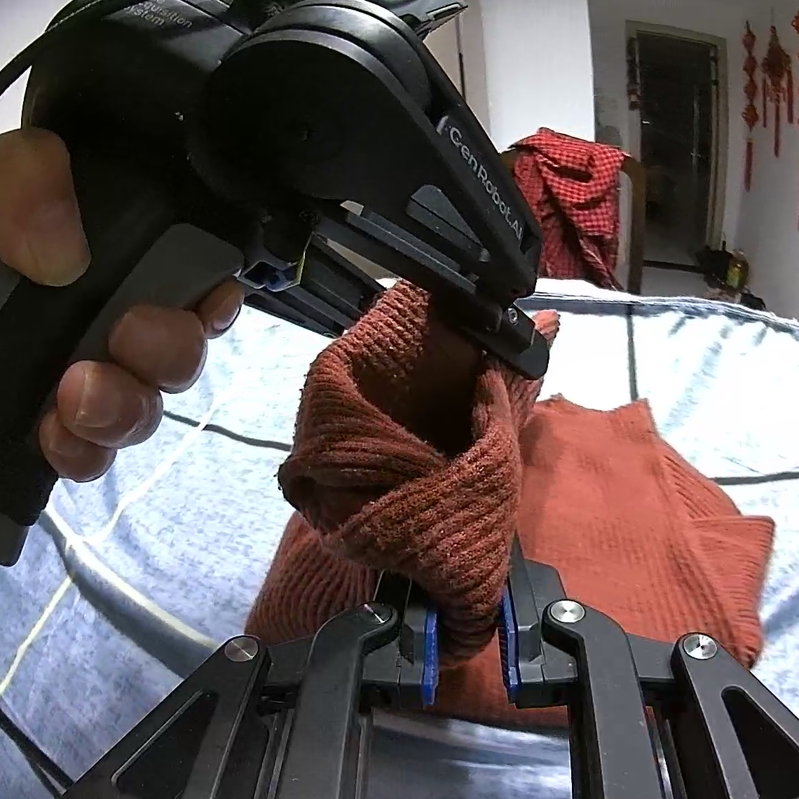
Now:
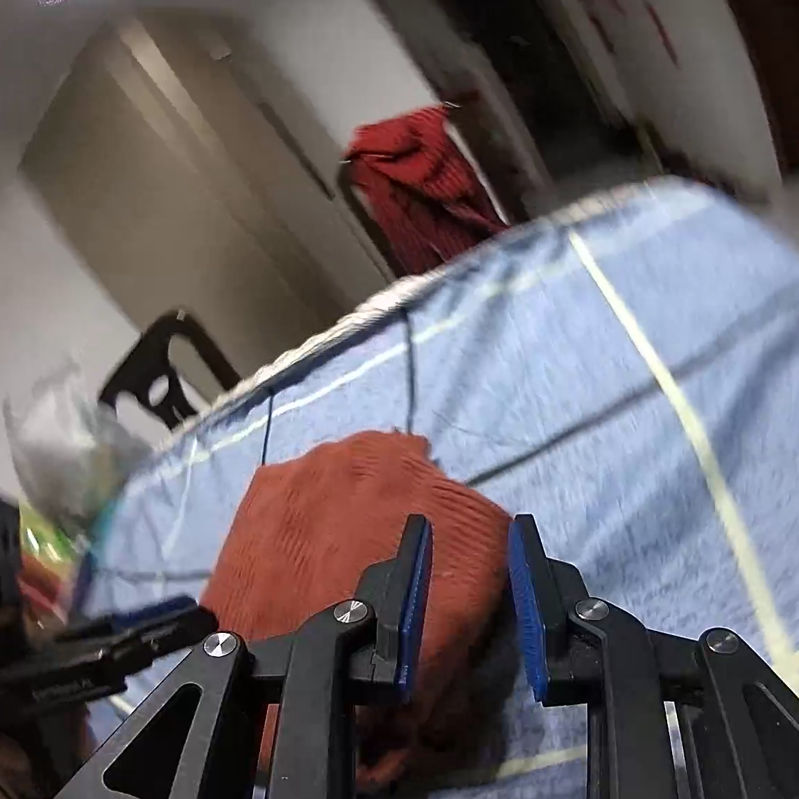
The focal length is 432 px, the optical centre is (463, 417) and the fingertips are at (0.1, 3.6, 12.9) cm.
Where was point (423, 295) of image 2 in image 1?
[651, 309]
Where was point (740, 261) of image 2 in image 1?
out of view
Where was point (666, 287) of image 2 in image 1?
out of view
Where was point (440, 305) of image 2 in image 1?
[666, 325]
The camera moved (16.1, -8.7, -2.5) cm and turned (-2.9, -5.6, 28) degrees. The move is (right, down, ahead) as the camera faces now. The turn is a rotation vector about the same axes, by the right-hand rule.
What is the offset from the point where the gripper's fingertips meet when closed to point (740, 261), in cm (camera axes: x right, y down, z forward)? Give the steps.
In image 1: out of view, so can't triangulate
Estimated depth ≈ 21.0 cm
Right of the camera ≈ 16.9 cm
Down from the camera ≈ -9.5 cm
From the fingertips = (right, down, depth) - fingertips = (16.9, -9.5, 21.0) - (0.1, 3.6, 12.9) = (16.8, -13.1, 8.1) cm
Would closing now pinch that exact spot? no
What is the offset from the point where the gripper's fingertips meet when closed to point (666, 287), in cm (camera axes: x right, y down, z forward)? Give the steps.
In image 1: out of view, so can't triangulate
Estimated depth ≈ 23.7 cm
Right of the camera ≈ 12.6 cm
Down from the camera ≈ -8.1 cm
From the fingertips = (right, down, depth) - fingertips = (12.6, -8.1, 23.7) - (0.1, 3.6, 12.9) = (12.5, -11.7, 10.8) cm
Would closing now pinch that exact spot? no
